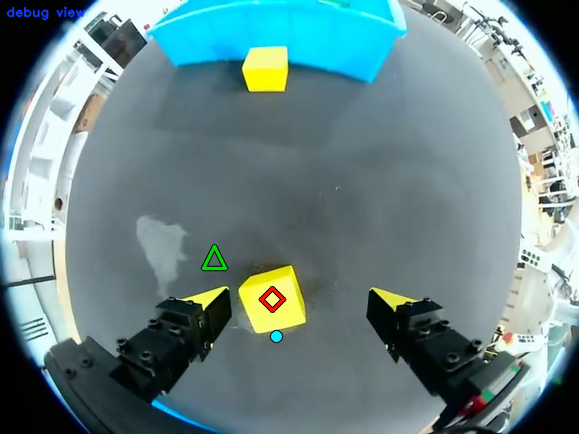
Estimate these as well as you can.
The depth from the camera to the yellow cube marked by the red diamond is 9.5 cm.
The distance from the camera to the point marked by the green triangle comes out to 12.6 cm.
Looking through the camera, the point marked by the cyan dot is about 12.4 cm away.
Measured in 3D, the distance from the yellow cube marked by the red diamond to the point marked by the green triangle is 5.8 cm.
